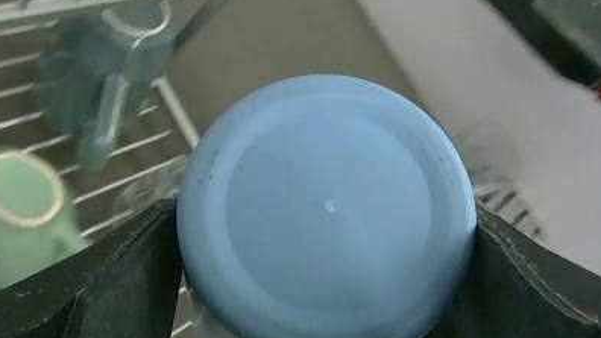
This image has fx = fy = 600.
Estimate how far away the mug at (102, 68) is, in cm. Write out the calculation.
Actual size ≈ 7.5 cm
Edge pixels: (52, 35), (148, 99)
Size in the image = √((148 - 52)² + (99 - 35)²) = 115 px
Depth = focal length × actual size / size in the image = 600 × 7.5 / 115 = 39.1 cm
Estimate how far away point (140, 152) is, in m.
0.48
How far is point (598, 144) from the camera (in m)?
0.72
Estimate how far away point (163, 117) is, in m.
0.50
